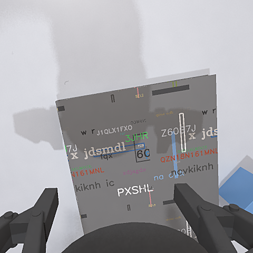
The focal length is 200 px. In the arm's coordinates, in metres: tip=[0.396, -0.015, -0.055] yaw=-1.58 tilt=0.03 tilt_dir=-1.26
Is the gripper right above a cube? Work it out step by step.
Cube: at (246, 192)
Where the gripper would land: (109, 166)
Error right in the picture ≈ 0.120 m
Error up in the picture ≈ -0.025 m
Picture right, in the arm's axes = (cos(yaw), sin(yaw)) = (cos(-1.58), sin(-1.58)) = (-0.009, -1.000)
Picture up, in the arm's axes = (-sin(yaw), cos(yaw)) = (1.000, -0.009)
Move = error right × picture right + error up × picture up = 0.120 × (-0.009, -1.000) + (-0.025) × (1.000, -0.009) = (-0.026, -0.120) m
New position = tip + move = (0.396, -0.015) + (-0.026, -0.120) = (0.370, -0.135) m
Distance to move = √((-0.026)² + (-0.120)²) = 0.123 m
Lined up (within 0.02 m)? 0.123 ≥ 0.02, so no
